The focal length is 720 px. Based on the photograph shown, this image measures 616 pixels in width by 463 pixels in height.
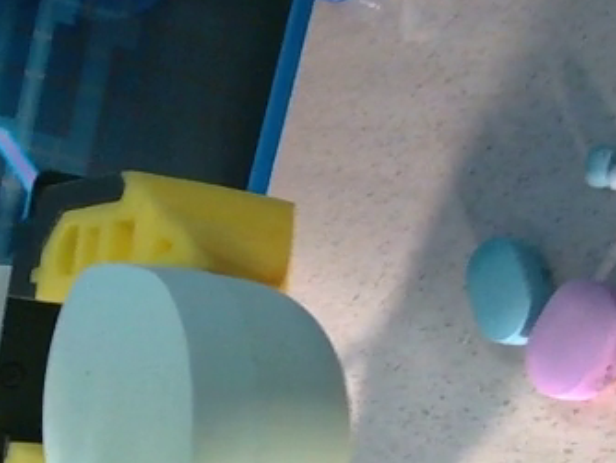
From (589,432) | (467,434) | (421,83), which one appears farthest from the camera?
(421,83)

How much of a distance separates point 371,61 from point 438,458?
32.2 cm

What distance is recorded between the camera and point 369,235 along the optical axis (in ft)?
1.807

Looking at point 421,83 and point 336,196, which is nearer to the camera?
point 421,83

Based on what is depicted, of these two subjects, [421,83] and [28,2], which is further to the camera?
[28,2]

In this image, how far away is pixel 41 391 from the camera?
0.169m

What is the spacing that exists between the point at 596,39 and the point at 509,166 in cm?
8.3

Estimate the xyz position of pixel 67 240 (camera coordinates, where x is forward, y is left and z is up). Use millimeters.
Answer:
(149, 50, -2)

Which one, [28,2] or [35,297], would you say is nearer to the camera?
[35,297]

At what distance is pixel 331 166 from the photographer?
2.049ft

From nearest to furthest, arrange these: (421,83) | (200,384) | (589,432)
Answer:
1. (200,384)
2. (589,432)
3. (421,83)

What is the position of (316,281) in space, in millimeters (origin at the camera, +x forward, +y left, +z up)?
(608, -7, -42)

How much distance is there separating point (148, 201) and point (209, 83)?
2.166ft

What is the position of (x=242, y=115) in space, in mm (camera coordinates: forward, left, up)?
(787, 71, 125)

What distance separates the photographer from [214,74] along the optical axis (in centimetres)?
76.6

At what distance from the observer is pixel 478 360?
0.423 meters

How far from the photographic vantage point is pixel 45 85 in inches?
27.17

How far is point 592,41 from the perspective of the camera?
1.306 ft

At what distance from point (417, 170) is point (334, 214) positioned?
0.109m

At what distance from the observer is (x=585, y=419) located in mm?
352

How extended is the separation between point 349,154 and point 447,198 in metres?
0.141

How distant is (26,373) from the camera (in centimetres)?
16.8

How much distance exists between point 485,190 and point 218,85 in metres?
0.402
